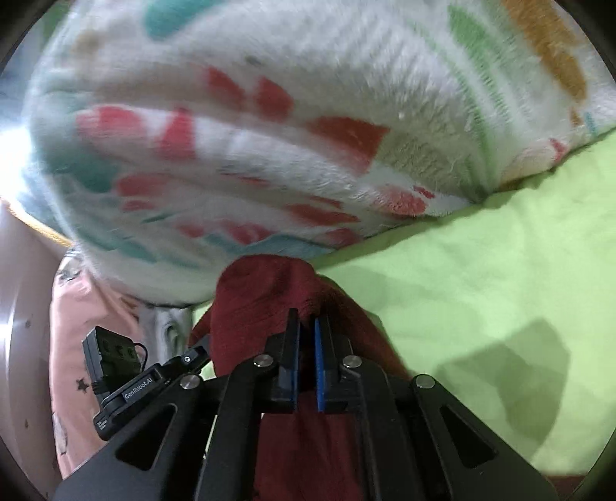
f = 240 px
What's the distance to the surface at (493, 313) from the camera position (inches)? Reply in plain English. The distance between the lens and the surface at (493, 313) is 4.0 inches.
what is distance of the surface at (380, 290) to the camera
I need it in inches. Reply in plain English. The surface at (380, 290) lies at roughly 6.5 inches from the camera.
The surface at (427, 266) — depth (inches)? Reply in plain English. From the lens, the surface at (427, 266) is about 5.6 inches away.
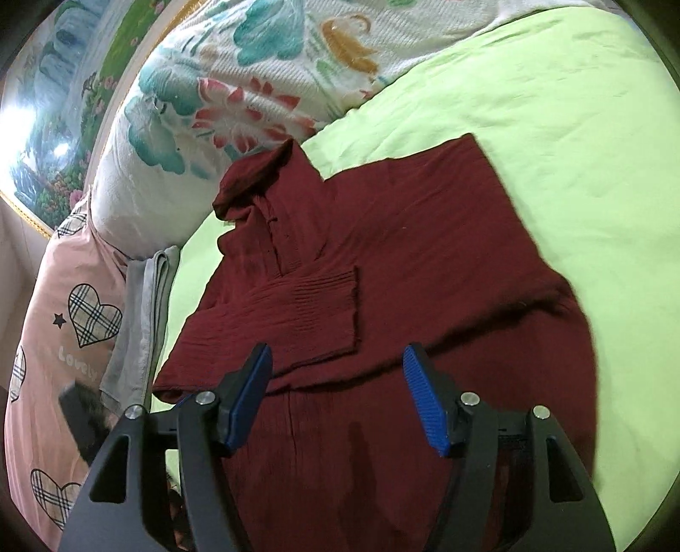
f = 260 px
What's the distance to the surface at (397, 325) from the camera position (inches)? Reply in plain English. The distance between the lens and the surface at (397, 325) is 7.1 inches.
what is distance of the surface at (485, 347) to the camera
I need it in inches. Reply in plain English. The surface at (485, 347) lies at roughly 5.0 inches from the camera.
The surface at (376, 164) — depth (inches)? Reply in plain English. From the lens, the surface at (376, 164) is about 10.6 inches away.
